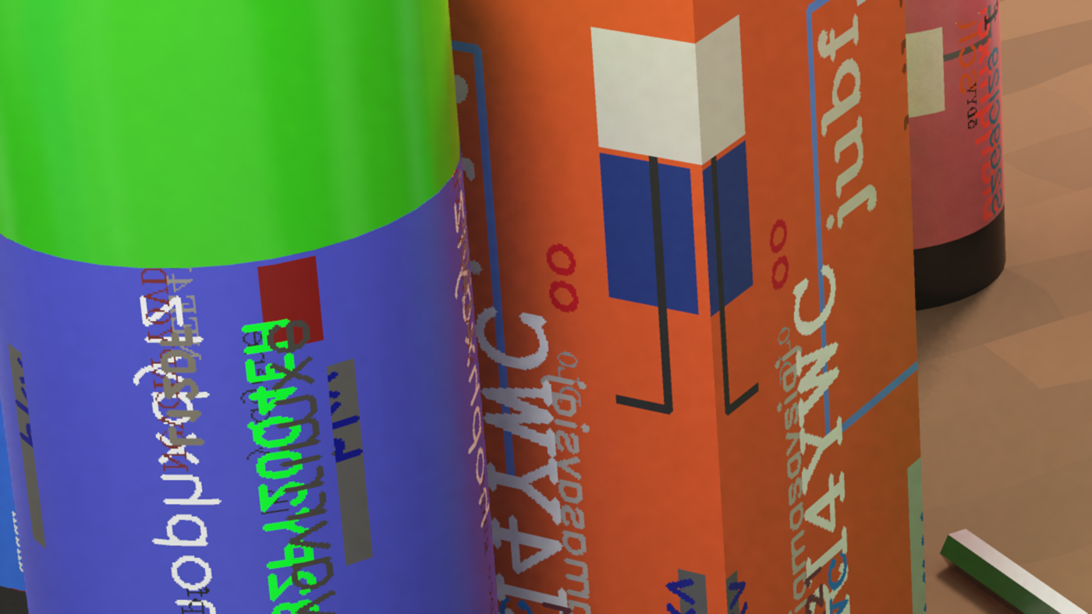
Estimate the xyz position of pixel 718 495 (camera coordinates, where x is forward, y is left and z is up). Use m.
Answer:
(0.724, -0.028, -0.031)

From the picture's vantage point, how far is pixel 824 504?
0.76 meters

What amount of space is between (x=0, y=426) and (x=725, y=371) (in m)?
0.15

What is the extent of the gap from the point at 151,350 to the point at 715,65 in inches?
4.03

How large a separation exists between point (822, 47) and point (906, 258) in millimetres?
55

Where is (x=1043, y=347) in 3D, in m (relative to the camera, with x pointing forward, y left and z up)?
(0.961, -0.108, -0.009)

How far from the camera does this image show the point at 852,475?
763 mm

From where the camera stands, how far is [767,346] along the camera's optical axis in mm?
728

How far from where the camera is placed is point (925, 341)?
967 millimetres

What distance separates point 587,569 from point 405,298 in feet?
0.29

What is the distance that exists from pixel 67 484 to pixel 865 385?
0.497ft

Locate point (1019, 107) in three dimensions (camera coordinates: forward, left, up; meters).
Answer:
(1.086, -0.116, 0.049)

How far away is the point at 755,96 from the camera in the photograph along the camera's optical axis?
710 mm

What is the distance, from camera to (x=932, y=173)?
3.181 feet

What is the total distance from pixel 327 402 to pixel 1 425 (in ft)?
0.44

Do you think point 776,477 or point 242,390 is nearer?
point 242,390

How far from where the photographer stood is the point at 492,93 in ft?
2.35

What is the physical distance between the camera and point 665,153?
702mm

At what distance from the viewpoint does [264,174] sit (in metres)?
0.65

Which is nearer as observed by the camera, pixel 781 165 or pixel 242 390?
pixel 242 390

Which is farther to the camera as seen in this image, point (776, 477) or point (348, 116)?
point (776, 477)
